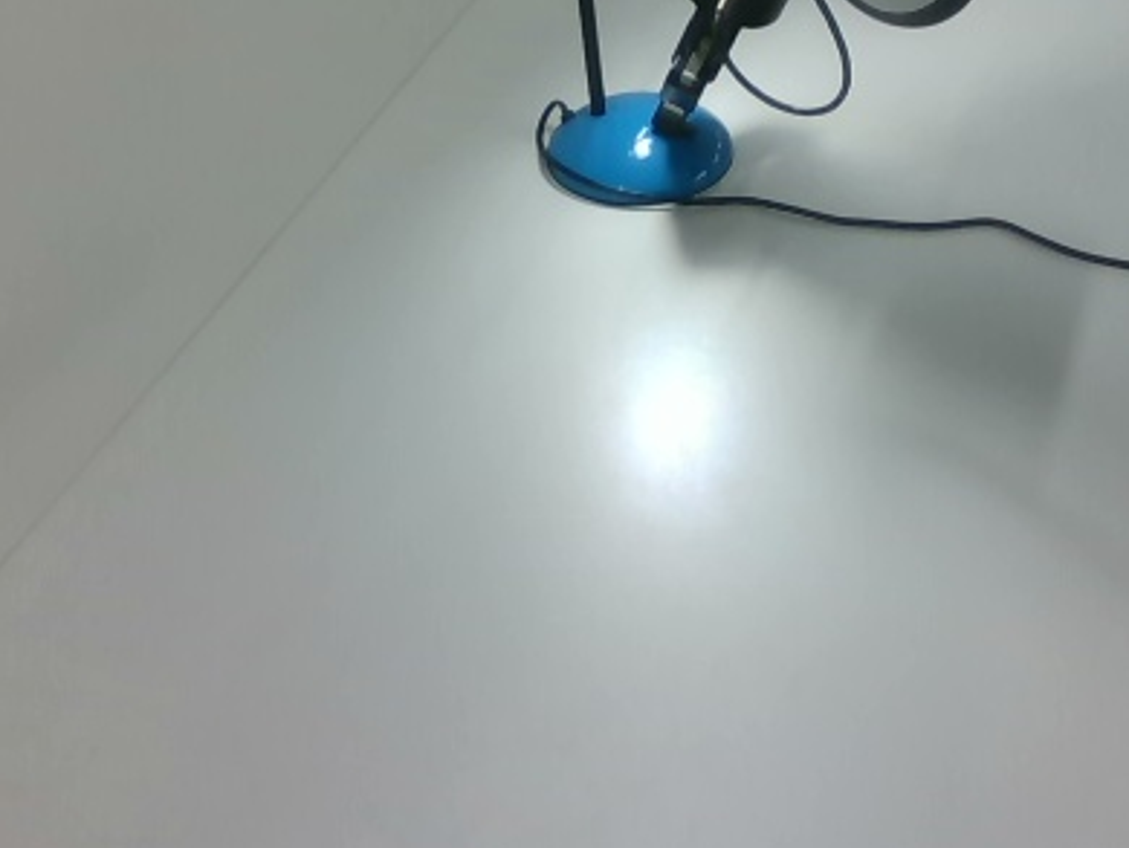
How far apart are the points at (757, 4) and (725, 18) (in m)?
0.024
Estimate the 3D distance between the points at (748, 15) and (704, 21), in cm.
2.9
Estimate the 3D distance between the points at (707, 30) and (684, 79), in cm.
3.6
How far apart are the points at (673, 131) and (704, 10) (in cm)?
12.7
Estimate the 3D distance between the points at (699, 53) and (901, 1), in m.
0.212
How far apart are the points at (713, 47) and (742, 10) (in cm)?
3.5
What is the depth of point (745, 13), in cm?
115.7
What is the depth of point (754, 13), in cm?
115.7
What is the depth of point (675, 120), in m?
1.259
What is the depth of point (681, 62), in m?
1.225
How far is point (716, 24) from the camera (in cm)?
116.6
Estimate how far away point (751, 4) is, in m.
1.152
